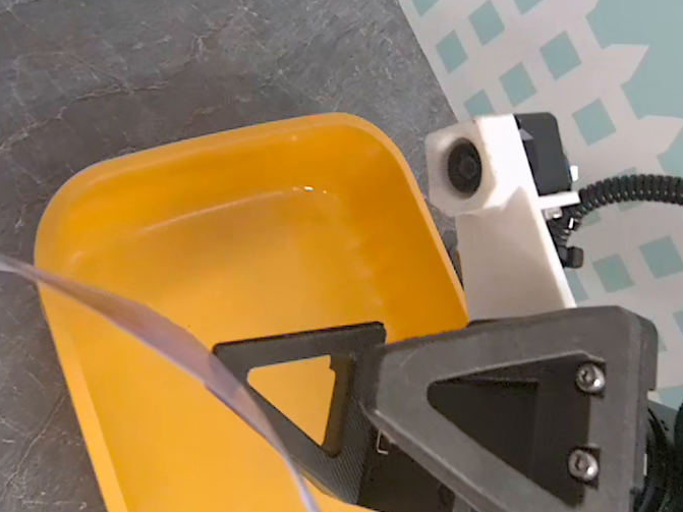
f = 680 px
[request] How far is the surface at (107, 399) from me, looking through this camera? Answer in centimetres. No need to be exact. Return JSON.
[reply] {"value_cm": 38}
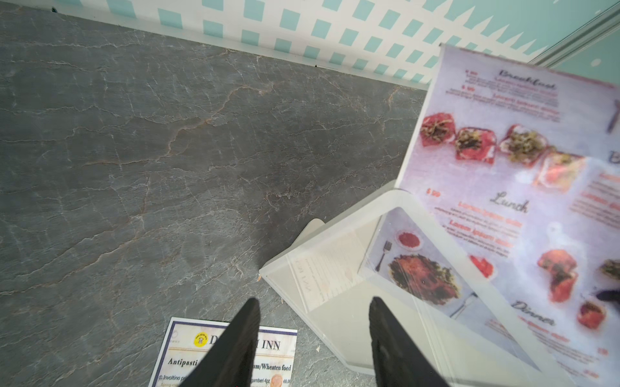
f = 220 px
[request] How far is the surface at (310, 222) from me, looking through this camera? Answer in centimetres. No need to be exact. Return JSON.
[reply] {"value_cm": 32}
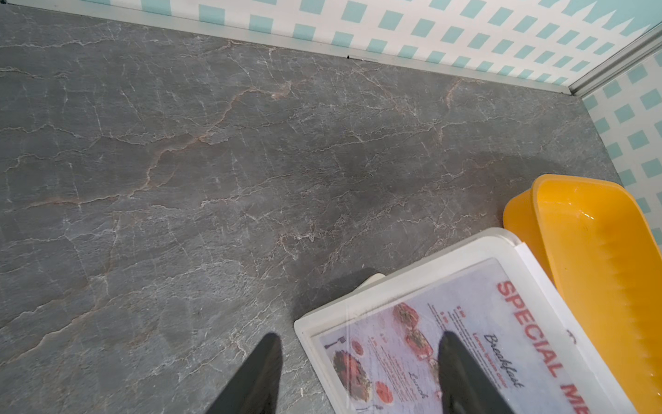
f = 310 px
[request] How far is the surface at (166, 93) from me, looking through this camera? Answer in centimetres. No need to be exact. Return JSON.
[reply] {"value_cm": 33}
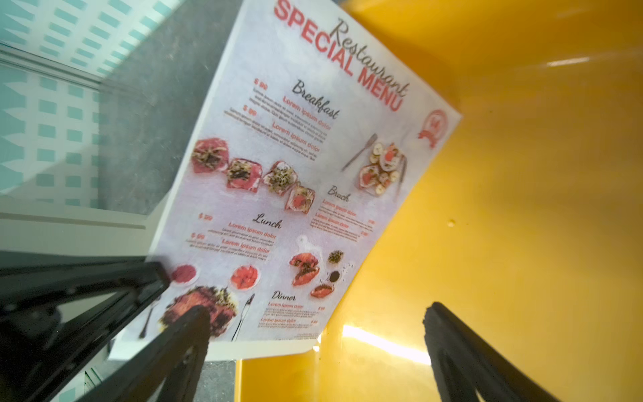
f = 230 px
[request] How far is the surface at (187, 110) from me, looking through this camera? Answer in centimetres. No need to be exact. Return JSON.
[reply] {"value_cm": 36}
